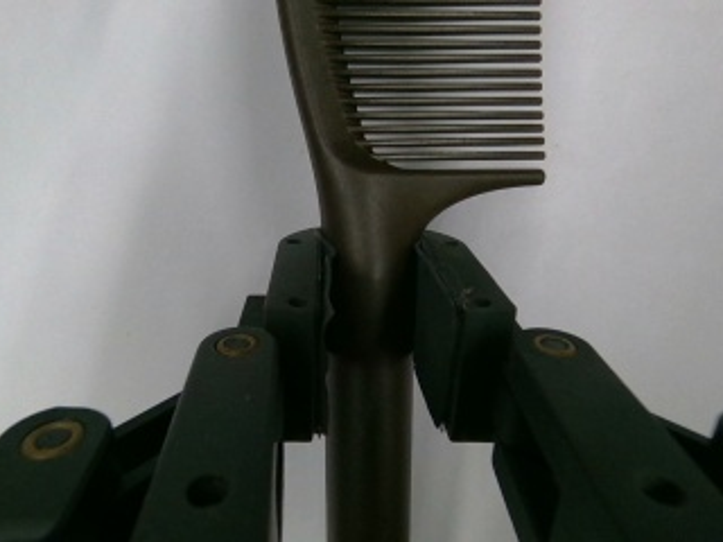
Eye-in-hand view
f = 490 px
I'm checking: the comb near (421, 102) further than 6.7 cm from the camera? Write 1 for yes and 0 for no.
1
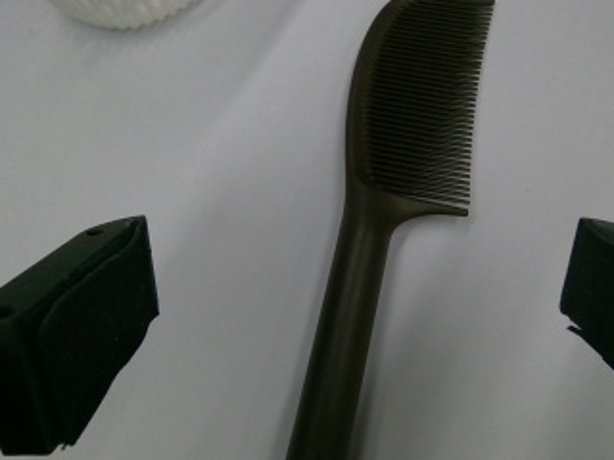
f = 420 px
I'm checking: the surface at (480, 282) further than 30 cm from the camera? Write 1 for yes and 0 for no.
0
